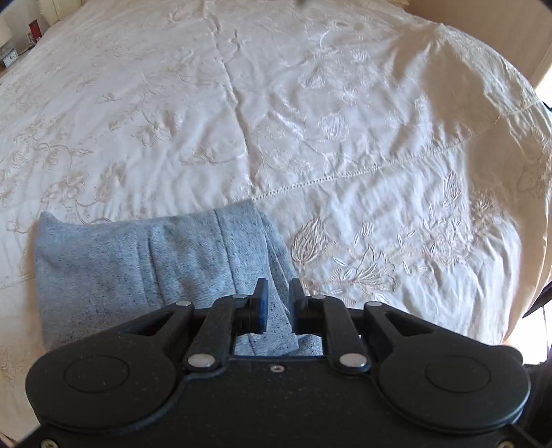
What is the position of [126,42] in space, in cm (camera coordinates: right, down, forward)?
(-42.0, -50.3, 47.5)

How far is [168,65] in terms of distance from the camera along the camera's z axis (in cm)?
40.9

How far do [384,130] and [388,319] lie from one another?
1.247 feet

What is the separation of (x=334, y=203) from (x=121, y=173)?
0.946ft

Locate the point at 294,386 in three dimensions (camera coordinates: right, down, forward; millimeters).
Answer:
(4, 38, 52)

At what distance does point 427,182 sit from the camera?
1.126ft

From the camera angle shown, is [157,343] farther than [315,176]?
No

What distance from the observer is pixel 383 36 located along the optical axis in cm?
52.4

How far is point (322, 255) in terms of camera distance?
0.922ft

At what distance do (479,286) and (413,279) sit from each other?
12.0 centimetres

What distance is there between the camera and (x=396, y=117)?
401 mm

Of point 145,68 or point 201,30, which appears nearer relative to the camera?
point 145,68

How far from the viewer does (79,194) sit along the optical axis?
0.282 metres

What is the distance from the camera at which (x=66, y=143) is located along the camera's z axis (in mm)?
314

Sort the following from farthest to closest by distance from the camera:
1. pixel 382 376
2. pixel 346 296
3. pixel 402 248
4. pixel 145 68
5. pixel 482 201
pixel 145 68 → pixel 482 201 → pixel 402 248 → pixel 346 296 → pixel 382 376

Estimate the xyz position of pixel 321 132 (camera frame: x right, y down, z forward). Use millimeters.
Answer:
(63, -139, 365)

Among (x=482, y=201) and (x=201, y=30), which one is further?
(x=201, y=30)

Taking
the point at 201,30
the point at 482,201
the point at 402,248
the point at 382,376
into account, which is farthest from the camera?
the point at 201,30

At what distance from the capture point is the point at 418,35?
0.476m

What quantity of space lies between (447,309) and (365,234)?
0.149 m

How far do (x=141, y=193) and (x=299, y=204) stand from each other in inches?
7.89

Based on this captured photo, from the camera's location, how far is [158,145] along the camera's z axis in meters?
0.325

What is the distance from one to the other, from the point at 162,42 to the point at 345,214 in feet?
1.924
